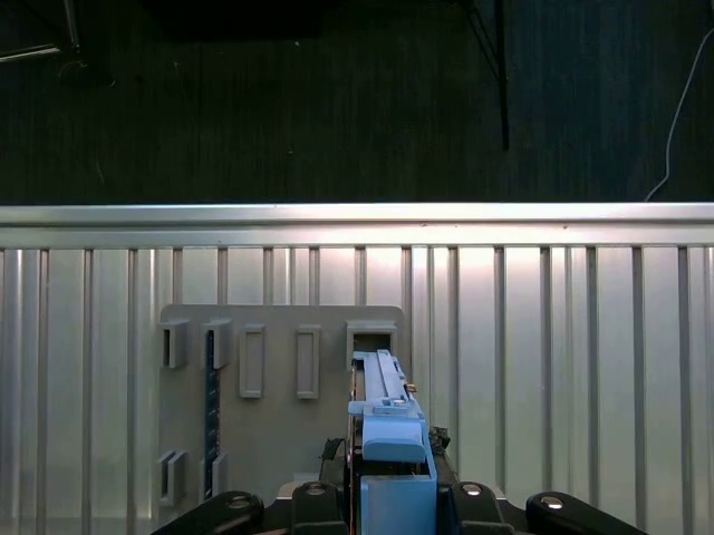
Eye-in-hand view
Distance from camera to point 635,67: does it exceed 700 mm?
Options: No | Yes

Yes

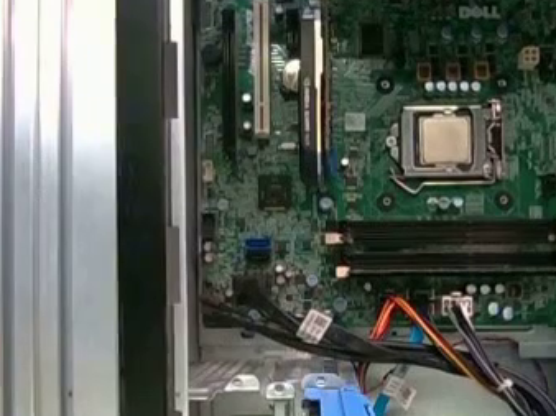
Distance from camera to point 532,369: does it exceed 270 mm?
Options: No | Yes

Yes

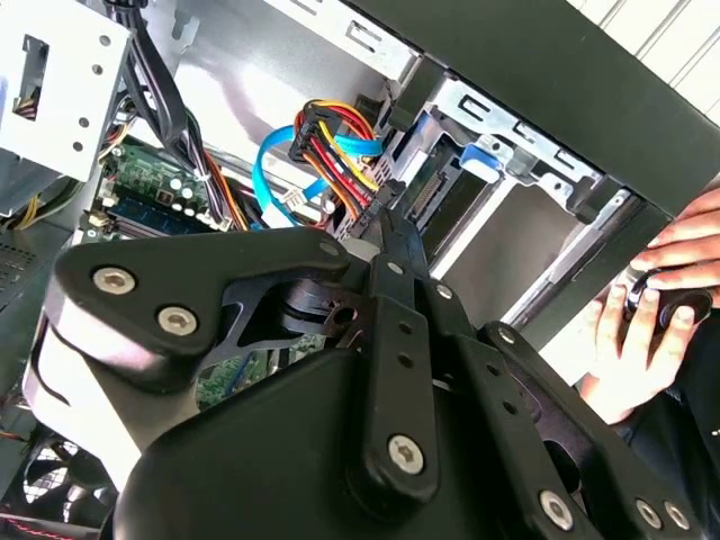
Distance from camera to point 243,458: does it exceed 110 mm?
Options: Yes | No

No

